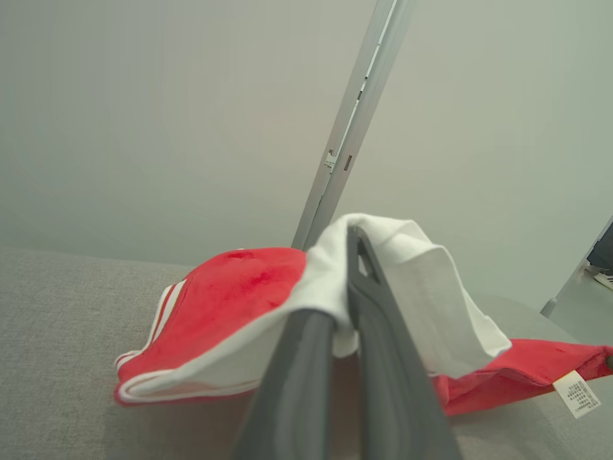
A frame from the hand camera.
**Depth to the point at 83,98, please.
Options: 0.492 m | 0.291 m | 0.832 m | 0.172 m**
0.492 m

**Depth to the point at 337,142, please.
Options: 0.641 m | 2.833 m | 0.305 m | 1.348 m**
0.641 m

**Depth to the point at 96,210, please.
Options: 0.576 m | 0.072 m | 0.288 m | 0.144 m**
0.576 m

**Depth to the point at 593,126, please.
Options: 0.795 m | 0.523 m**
0.795 m

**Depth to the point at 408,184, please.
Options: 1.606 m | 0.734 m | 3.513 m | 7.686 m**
0.734 m

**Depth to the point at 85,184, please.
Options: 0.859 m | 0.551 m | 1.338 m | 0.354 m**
0.551 m

